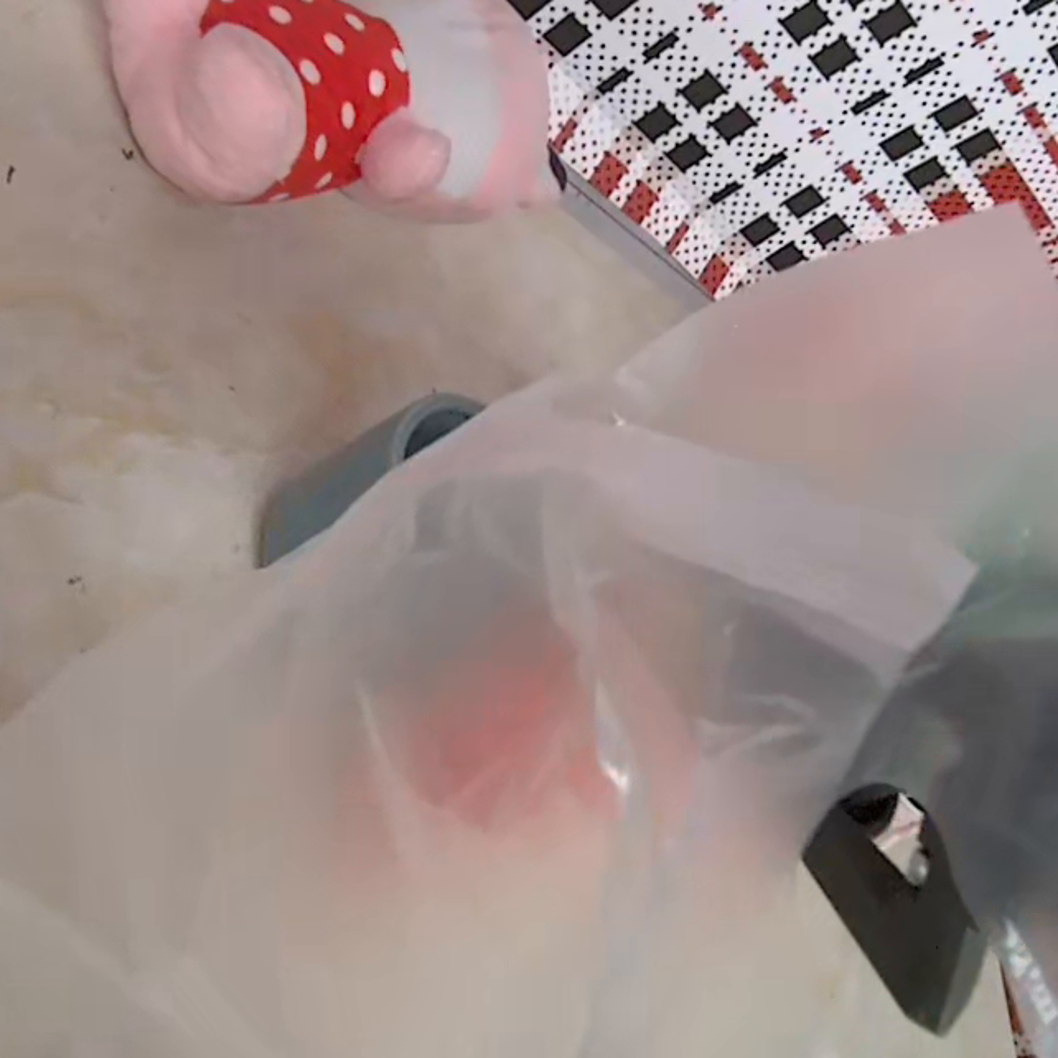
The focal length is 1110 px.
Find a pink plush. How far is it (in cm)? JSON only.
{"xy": [285, 86], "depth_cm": 34.8}
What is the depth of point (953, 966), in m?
0.194
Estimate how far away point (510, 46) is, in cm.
43.8
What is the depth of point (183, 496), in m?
0.361
